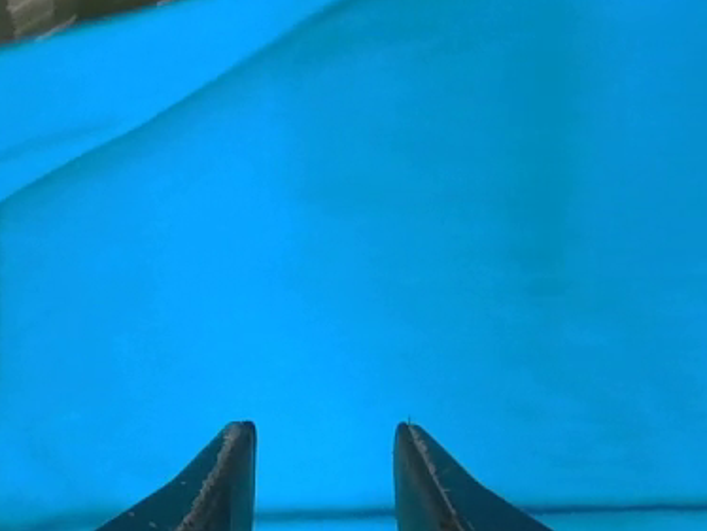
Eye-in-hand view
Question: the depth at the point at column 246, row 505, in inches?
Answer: 5.1 in

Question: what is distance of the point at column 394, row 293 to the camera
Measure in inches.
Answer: 10.5 in

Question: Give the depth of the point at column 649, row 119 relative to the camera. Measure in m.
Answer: 0.246 m

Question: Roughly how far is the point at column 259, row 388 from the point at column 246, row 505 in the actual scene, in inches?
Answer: 5.9 in

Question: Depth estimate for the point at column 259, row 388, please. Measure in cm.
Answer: 27.9 cm

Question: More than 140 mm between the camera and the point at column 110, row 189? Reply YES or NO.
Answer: YES

